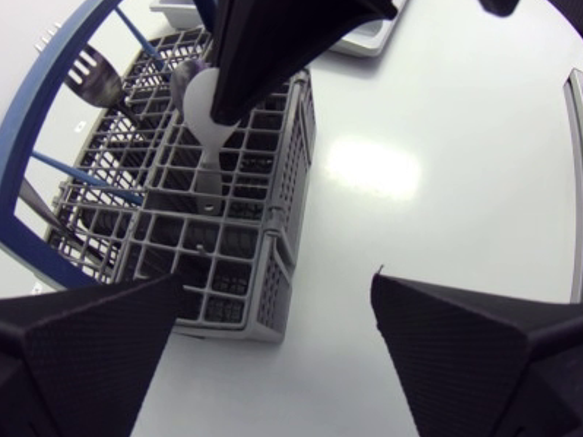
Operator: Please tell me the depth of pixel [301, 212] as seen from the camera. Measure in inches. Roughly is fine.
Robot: 11 in
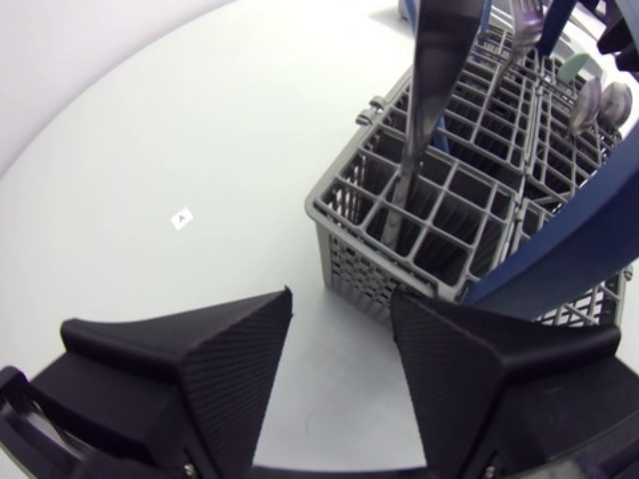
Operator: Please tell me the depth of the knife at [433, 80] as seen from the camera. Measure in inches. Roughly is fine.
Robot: 3 in
